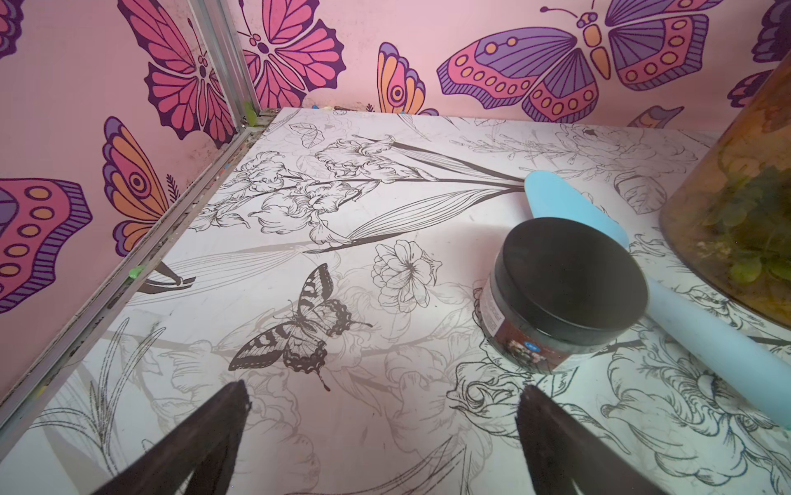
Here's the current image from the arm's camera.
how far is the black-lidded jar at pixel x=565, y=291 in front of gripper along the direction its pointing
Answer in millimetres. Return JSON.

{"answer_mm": 48}

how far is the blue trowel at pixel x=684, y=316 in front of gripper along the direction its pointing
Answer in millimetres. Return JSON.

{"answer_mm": 68}

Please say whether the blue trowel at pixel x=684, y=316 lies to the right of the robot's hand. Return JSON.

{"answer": true}

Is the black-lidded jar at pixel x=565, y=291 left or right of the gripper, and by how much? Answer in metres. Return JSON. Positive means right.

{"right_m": 0.089}

